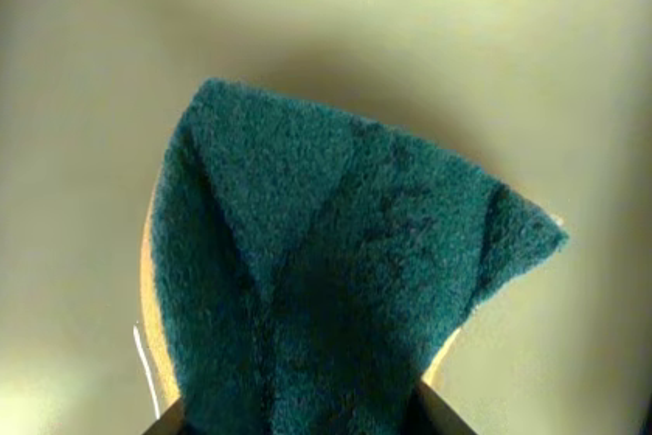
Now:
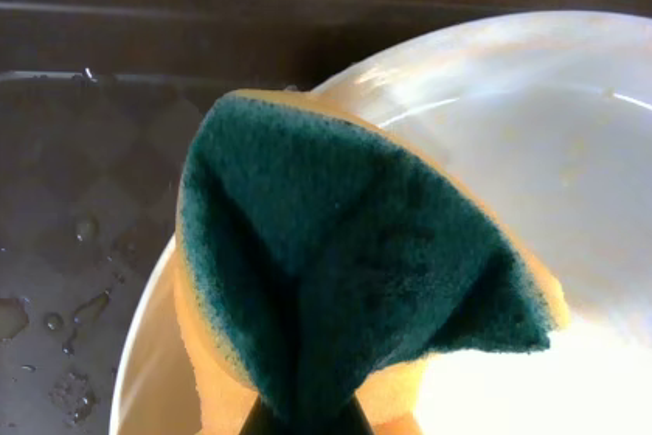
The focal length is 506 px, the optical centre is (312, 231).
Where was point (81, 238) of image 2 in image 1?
out of view
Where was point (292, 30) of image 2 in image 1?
out of view
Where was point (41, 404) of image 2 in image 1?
out of view
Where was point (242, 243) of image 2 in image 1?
moved
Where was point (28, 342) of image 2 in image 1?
out of view
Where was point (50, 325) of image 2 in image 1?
out of view
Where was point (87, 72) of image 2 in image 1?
out of view
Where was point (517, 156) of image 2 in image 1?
out of view
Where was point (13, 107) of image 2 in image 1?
out of view
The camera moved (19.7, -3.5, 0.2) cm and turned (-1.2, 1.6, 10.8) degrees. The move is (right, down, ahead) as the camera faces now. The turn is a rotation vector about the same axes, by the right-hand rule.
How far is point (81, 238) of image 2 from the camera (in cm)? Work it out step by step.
In image 1: out of view, so can't triangulate
Depth by eye ≈ 11.9 cm
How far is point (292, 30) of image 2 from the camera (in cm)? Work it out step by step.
In image 1: out of view, so can't triangulate
Depth by eye ≈ 11.8 cm
